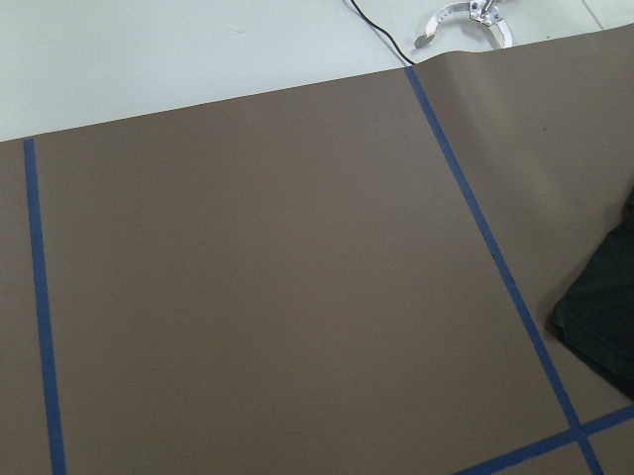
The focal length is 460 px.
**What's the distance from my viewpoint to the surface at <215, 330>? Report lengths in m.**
0.389 m

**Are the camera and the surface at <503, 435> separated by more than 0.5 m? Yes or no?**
No

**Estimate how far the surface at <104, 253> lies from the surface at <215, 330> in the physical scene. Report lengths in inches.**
4.8 in

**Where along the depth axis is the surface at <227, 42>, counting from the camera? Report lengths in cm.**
63.7 cm

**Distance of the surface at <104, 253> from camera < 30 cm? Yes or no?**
No

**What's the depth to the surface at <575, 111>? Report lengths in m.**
0.517 m

